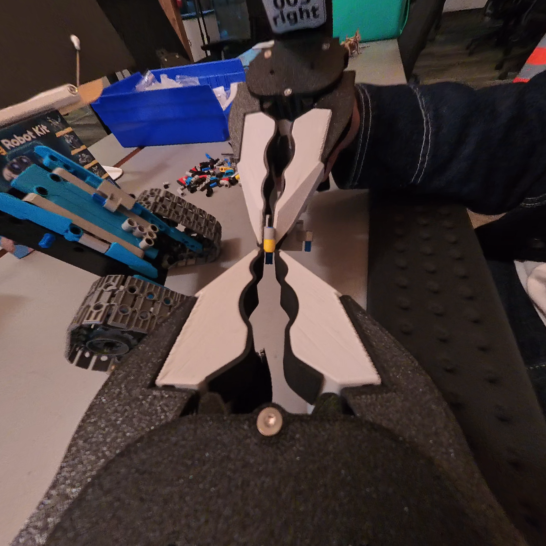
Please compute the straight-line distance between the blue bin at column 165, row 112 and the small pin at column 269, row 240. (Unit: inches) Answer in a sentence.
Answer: Measured in 3D, the distance from the blue bin at column 165, row 112 to the small pin at column 269, row 240 is 19.3 in.
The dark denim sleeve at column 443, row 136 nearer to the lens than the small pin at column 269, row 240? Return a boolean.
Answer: False
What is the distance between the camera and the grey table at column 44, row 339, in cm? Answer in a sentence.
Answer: In this image, the depth of the grey table at column 44, row 339 is roughly 23.4 cm.
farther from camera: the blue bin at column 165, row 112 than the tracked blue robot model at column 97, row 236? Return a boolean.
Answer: True
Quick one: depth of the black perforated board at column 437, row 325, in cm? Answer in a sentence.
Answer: From the lens, the black perforated board at column 437, row 325 is about 17.4 cm away.
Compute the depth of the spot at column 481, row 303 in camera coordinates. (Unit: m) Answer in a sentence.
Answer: The distance from the camera to the spot at column 481, row 303 is 0.180 m.
